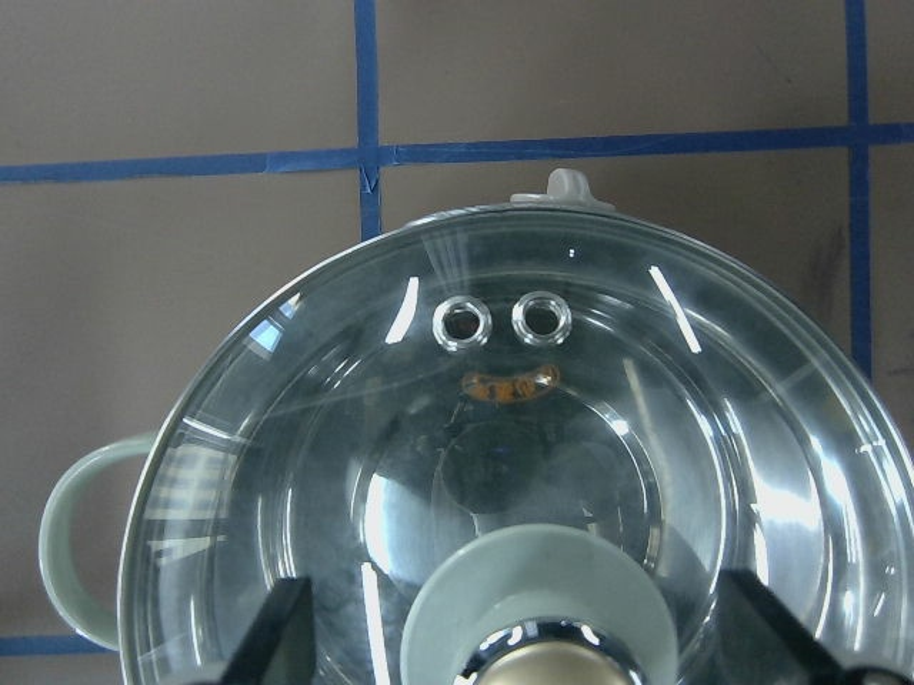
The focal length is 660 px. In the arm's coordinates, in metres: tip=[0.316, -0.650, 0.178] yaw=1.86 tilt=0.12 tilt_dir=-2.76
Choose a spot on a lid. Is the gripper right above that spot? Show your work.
Lid: pixel (493, 428)
Where the gripper would land: (510, 586)
Gap right in the picture ≈ 0.001 m
Gap up in the picture ≈ 0.023 m
Picture right, in the arm's axes = (cos(yaw), sin(yaw)) = (cos(1.86), sin(1.86)) = (-0.285, 0.958)
Picture up, in the arm's axes = (-sin(yaw), cos(yaw)) = (-0.958, -0.285)
Move = gap right · picture right + gap up · picture up = 0.001 · (-0.285, 0.958) + 0.023 · (-0.958, -0.285) = (-0.022, -0.006) m
Target = tip + move = (0.316, -0.650) + (-0.022, -0.006) = (0.294, -0.656) m
Distance to move = √((-0.022)² + (-0.006)²) = 0.023 m
Lined up (within 0.02 m)? 0.023 ≥ 0.02, so no
